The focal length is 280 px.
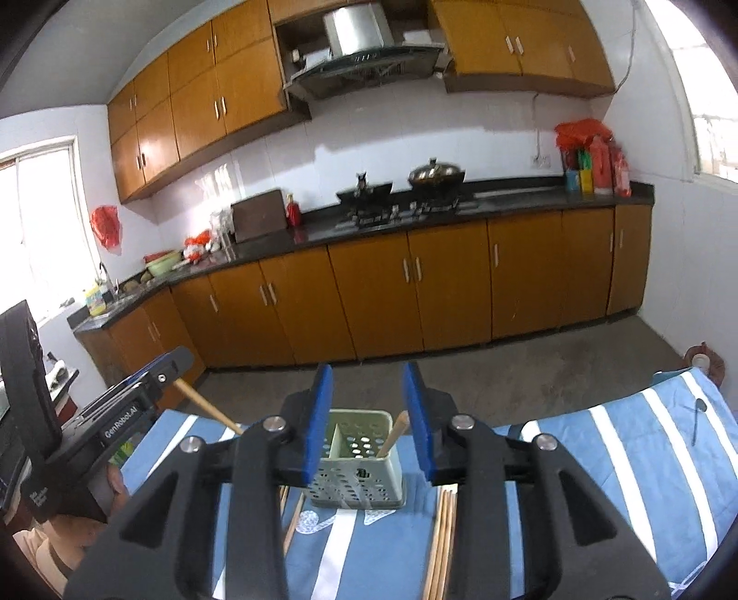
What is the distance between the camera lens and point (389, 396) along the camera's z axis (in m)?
1.321

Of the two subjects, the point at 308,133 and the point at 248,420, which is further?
the point at 308,133

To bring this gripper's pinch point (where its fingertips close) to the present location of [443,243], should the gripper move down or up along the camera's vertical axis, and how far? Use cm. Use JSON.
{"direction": "up", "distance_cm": 29.6}

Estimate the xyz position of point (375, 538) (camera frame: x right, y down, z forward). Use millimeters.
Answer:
(10, 284, 251)

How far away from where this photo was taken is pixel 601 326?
4.219ft

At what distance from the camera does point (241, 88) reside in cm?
113.1

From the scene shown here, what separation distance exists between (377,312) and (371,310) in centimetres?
3.4

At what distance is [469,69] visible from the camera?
3.275 ft

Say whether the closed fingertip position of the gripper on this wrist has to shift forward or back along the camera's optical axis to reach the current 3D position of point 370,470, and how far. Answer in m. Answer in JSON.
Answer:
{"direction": "forward", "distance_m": 0.105}

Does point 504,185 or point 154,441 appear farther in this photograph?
point 504,185

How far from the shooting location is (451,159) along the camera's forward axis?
1533mm

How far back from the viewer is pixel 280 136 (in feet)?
5.186

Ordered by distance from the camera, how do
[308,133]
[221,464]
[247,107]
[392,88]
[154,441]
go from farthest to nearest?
[308,133], [392,88], [247,107], [154,441], [221,464]

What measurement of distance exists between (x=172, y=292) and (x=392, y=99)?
6.050 ft

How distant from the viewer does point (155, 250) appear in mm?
1921

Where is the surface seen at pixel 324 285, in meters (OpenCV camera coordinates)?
(-0.214, -0.074, 1.378)

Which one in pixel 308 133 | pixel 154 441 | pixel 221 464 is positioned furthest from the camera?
pixel 308 133

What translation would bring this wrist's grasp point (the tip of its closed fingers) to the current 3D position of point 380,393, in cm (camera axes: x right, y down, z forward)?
(6.1, 42.2, 122.6)

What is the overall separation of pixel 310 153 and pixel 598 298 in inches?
77.39

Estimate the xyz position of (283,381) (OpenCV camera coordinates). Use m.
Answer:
(-0.499, 0.479, 1.581)

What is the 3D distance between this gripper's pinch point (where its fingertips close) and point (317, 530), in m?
0.299

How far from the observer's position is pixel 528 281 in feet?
4.092

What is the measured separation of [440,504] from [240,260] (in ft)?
4.626

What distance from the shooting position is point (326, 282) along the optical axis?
53.87 inches

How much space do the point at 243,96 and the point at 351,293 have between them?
1.273 metres

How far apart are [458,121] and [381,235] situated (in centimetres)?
96.6

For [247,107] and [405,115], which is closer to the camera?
[247,107]
